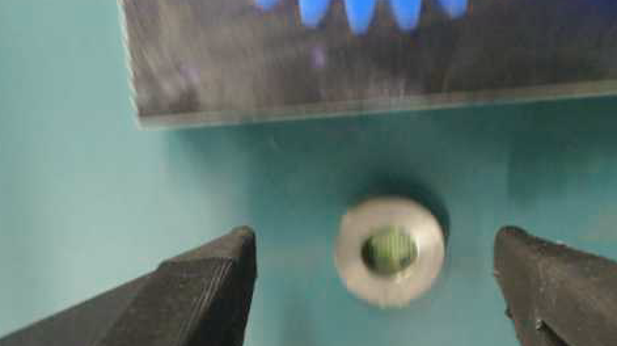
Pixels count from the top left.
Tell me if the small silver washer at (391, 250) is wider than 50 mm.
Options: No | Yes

No

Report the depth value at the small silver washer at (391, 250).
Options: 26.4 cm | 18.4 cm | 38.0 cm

18.4 cm

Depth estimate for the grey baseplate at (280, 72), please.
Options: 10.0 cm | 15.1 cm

15.1 cm

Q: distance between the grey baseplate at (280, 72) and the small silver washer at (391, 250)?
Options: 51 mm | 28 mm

51 mm

